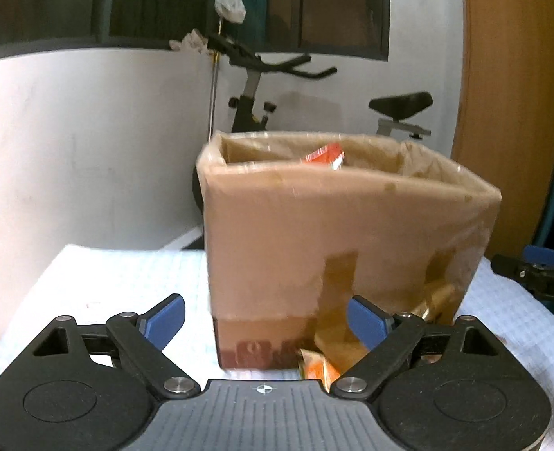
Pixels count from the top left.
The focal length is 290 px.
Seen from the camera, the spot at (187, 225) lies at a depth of 1591 mm.
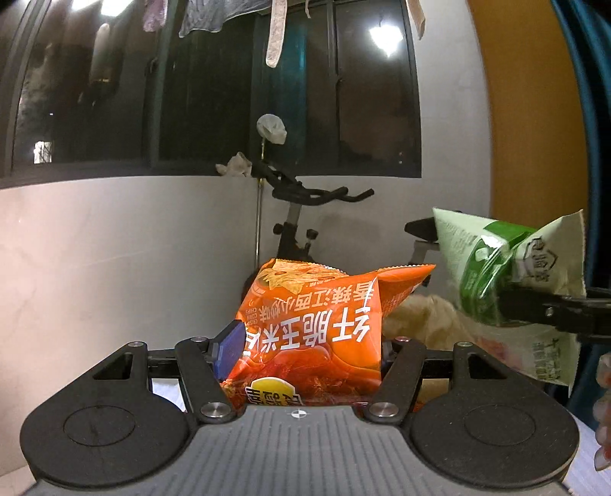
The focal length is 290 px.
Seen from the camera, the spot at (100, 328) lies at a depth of 875 mm.
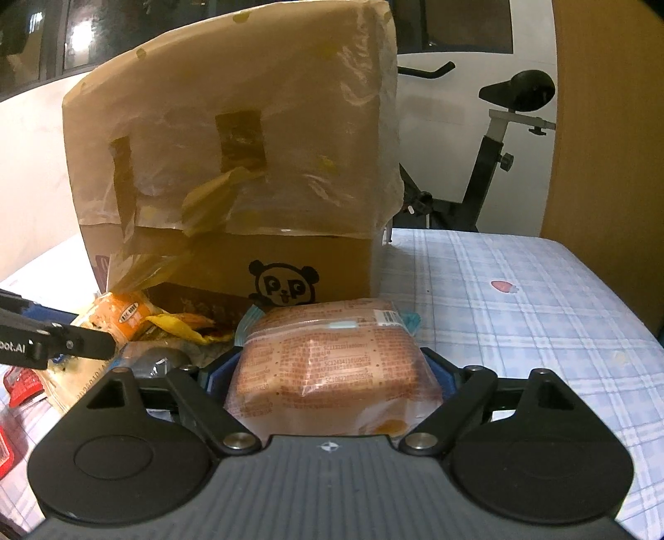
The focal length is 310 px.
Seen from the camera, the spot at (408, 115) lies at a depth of 1245 mm.
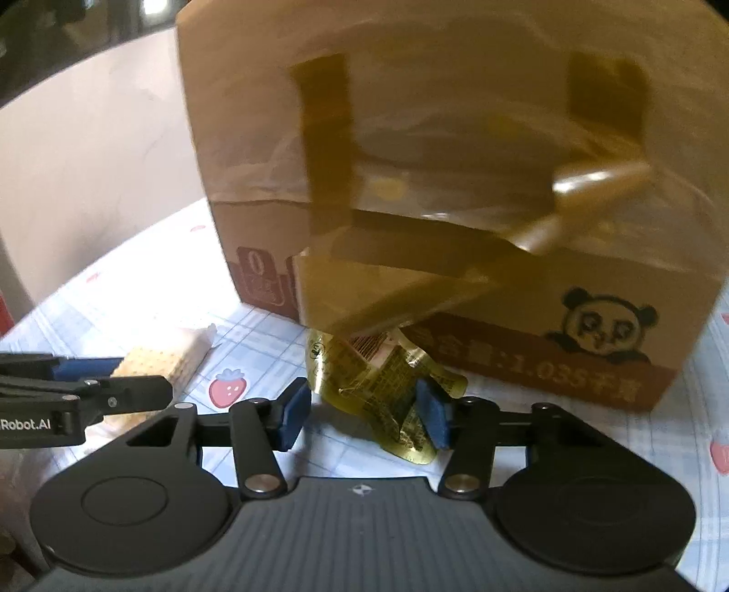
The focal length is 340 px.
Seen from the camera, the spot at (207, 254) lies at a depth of 334 mm.
